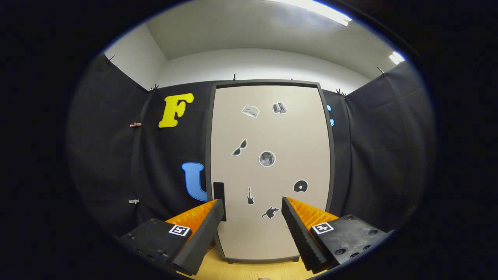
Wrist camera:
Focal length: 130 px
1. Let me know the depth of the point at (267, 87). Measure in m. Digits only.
0.367
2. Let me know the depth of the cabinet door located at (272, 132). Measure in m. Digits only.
0.338
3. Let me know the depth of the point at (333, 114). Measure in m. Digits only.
0.986
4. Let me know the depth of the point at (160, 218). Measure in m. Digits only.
0.673
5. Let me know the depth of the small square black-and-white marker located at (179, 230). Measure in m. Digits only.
0.059
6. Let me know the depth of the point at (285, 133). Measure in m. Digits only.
0.334
